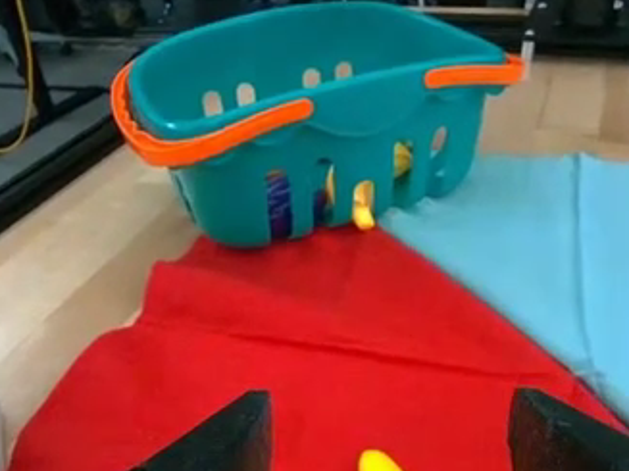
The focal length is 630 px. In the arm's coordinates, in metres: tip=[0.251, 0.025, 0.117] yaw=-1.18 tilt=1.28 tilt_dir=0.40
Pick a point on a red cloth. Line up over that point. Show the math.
Red cloth: at (324, 320)
Where the gripper would land: below the image
Gap right in the image ≈ -0.013 m
Gap up in the image ≈ 0.176 m
Image right, in the arm's axes = (cos(yaw), sin(yaw)) = (cos(-1.18), sin(-1.18)) = (0.381, -0.925)
Image up, in the arm's axes = (-sin(yaw), cos(yaw)) = (0.925, 0.381)
Move = gap right · image right + gap up · image up = -0.013 · (0.381, -0.925) + 0.176 · (0.925, 0.381) = (0.158, 0.079) m
Target = tip + move = (0.251, 0.025) + (0.158, 0.079) = (0.409, 0.104) m
Distance to move = √(0.158² + 0.079²) = 0.177 m
Lined up before moving (within 0.02 m)? 0.177 ≥ 0.02, so no
